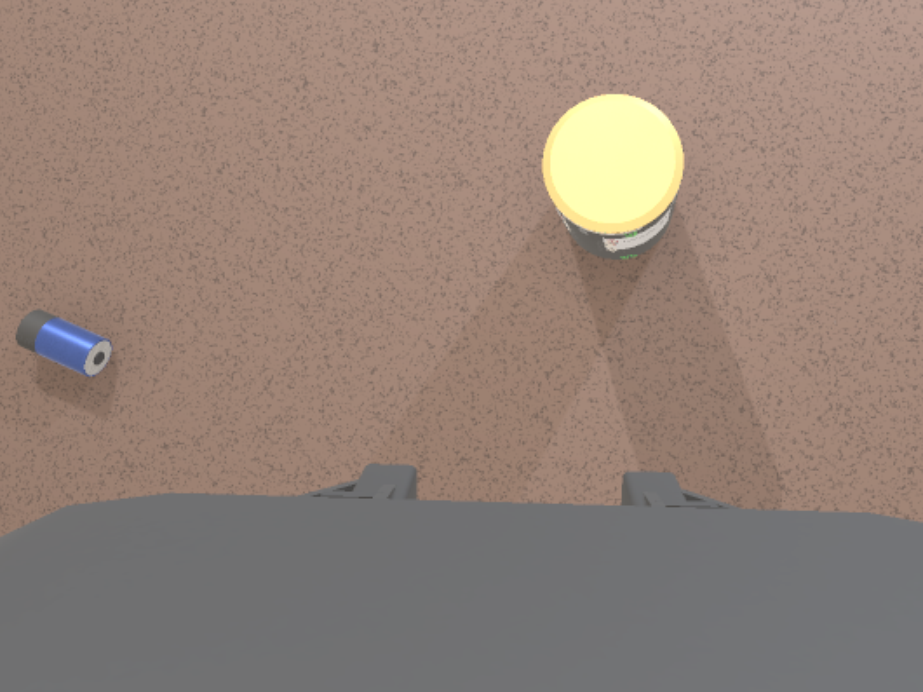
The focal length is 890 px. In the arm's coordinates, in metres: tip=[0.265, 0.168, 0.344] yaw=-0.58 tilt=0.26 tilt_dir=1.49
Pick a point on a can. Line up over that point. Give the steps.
Can: at (613, 175)
Where the gripper would land: (605, 391)
Offset right in the image ≈ 0.005 m
Offset up in the image ≈ 0.105 m
Image right, in the arm's axes = (cos(yaw), sin(yaw)) = (cos(-0.58), sin(-0.58)) = (0.836, -0.548)
Image up, in the arm's axes = (-sin(yaw), cos(yaw)) = (0.548, 0.836)
Move = offset right * image right + offset up * image up = 0.005 * (0.836, -0.548) + 0.105 * (0.548, 0.836) = (0.062, 0.085) m
New position = tip + move = (0.265, 0.168) + (0.062, 0.085) = (0.327, 0.253) m
Length of the move = sqrt(0.062^2 + 0.085^2) = 0.105 m
Lined up already (within 0.02 m)? 0.105 >= 0.02, so no
